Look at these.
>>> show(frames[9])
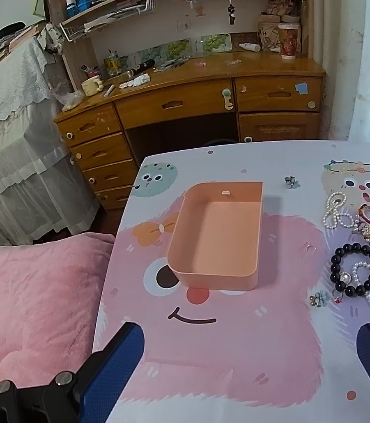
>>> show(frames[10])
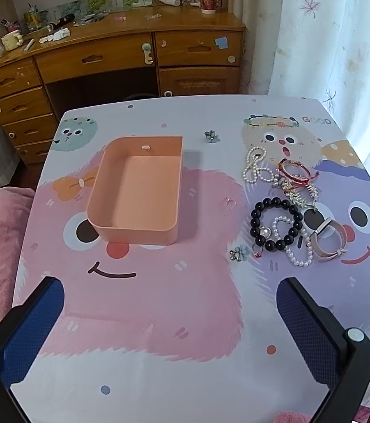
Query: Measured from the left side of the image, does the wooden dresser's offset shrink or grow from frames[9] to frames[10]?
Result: shrink
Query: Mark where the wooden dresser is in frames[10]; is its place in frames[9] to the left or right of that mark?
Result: right
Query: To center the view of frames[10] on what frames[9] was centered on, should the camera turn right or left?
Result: left
